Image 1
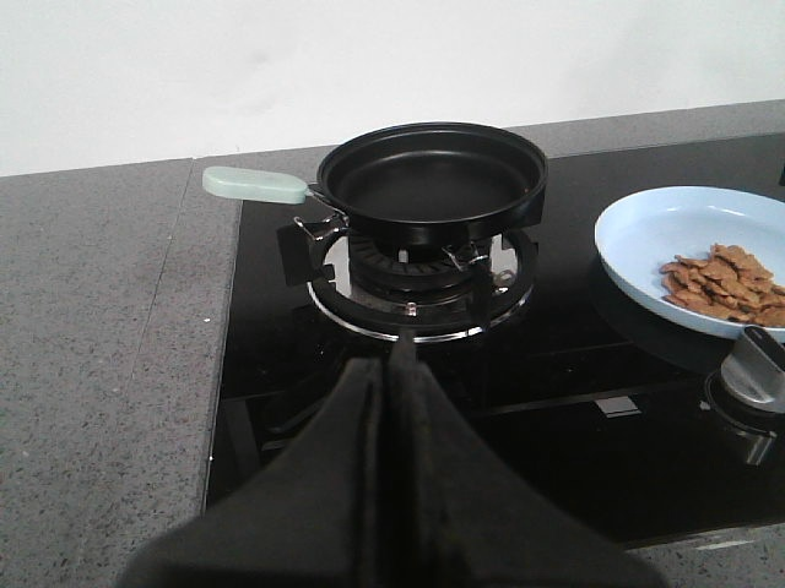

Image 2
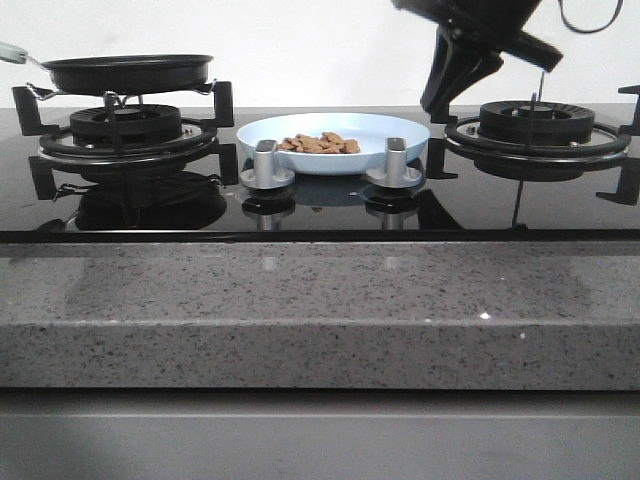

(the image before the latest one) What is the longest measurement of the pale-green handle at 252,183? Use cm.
6.5
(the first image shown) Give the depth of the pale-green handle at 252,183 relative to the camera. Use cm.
37.1
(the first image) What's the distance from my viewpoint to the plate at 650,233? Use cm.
49.5
